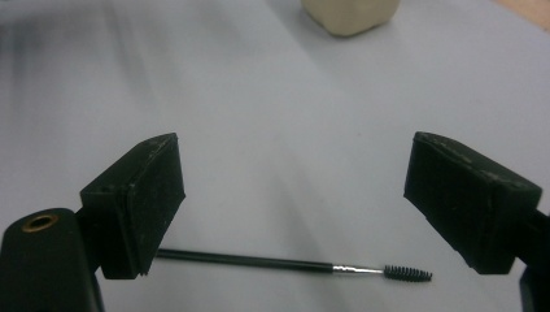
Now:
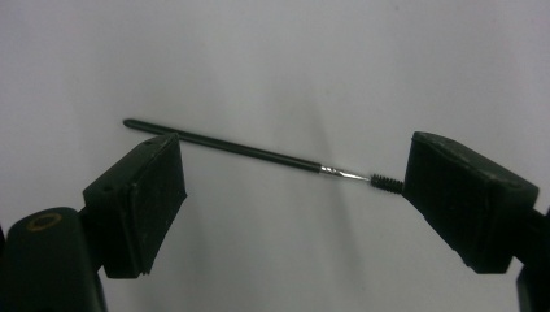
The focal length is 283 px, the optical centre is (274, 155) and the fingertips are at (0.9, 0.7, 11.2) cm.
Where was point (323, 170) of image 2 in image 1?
[336, 269]
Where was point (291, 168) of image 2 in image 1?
[302, 272]
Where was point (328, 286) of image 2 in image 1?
out of view
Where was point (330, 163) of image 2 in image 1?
[341, 262]
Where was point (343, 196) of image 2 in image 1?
[356, 292]
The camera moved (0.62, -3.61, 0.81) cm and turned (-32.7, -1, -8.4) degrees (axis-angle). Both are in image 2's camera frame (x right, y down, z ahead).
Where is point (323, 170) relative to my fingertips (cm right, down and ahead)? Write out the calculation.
In image 1: (336, 269)
Lens distortion: small
Corrected for the turn = (336, 269) rotated by (32.7, 1, 8.4) degrees = (333, 110)
Parallax in y = 110 − 170 = -60 px
Pixels from centre = 110 − 155 = -45 px
Depth = (focal length × move down − pixels from centre × move ahead) ÷ parallax = (283 × (-3.61) − (-45) × 0.81) ÷ (-60) = (-1021.63 − (-36.45)) ÷ (-60) = -985.18 ÷ (-60) = 16.4 cm
Right of the camera = (x − centre x) × depth ÷ focal length = (323 − 274) × 16.4 ÷ 283 = 2.8 cm
Down from the camera = (y − centre y) × depth ÷ focal length = (170 − 155) × 16.4 ÷ 283 = 0.9 cm
Offset = (right, down, depth) − fingertips = (2.8, 0.9, 16.4) − (0.9, 0.7, 11.2) = (1.9, 0.2, 5.2) cm
Between the fingers? no
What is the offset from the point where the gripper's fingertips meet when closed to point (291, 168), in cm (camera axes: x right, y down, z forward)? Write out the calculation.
In image 1: (302, 272)
Lens distortion: small
Corrected for the turn = (302, 272) rotated by (32.7, 1, 8.4) degrees = (300, 107)
Parallax in y = 107 − 168 = -61 px
Pixels from centre = 107 − 155 = -48 px
Depth = (focal length × move down − pixels from centre × move ahead) ÷ parallax = (283 × (-3.61) − (-48) × 0.81) ÷ (-61) = (-1021.63 − (-38.88)) ÷ (-61) = -982.75 ÷ (-61) = 16.1 cm
Right of the camera = (x − centre x) × depth ÷ focal length = (291 − 274) × 16.1 ÷ 283 = 1.0 cm
Down from the camera = (y − centre y) × depth ÷ focal length = (168 − 155) × 16.1 ÷ 283 = 0.7 cm
Offset = (right, down, depth) − fingertips = (1.0, 0.7, 16.1) − (0.9, 0.7, 11.2) = (0.1, 0.0, 4.9) cm
Between the fingers? no
